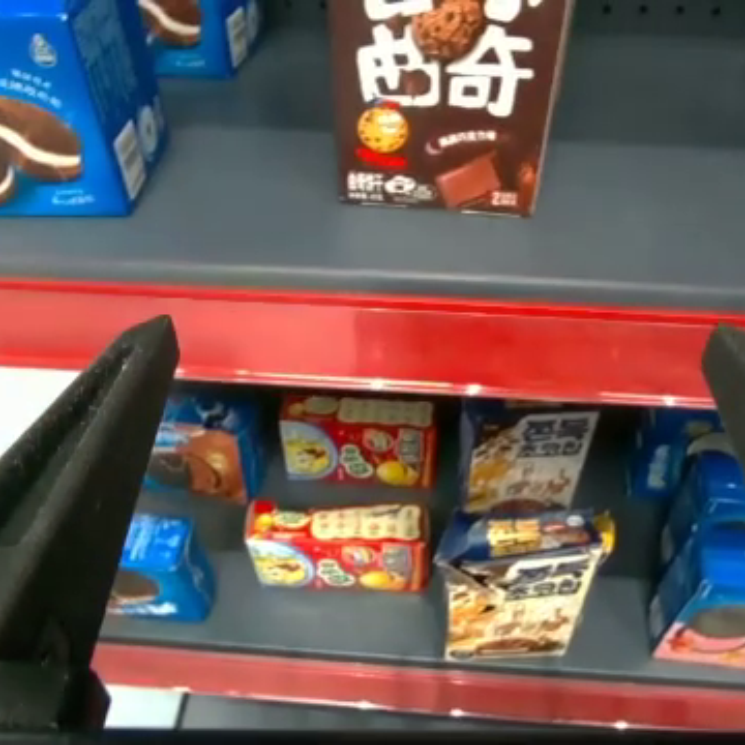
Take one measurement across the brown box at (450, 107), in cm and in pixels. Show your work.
Real size ≈ 8.8 cm
Endpoints: (336, 107), (551, 107)
Size in the image = 551 - 336 = 215 px
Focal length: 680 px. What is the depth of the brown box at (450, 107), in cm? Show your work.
Depth = focal length * real size / size in the image = 680 * 8.8 / 215 = 27.8 cm
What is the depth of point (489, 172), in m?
0.292
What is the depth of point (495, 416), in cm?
55.4
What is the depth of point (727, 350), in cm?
12.0
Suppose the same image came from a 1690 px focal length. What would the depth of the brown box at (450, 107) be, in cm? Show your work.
Depth = focal length * real size / size in the image = 1690 * 8.8 / 215 = 69.2 cm
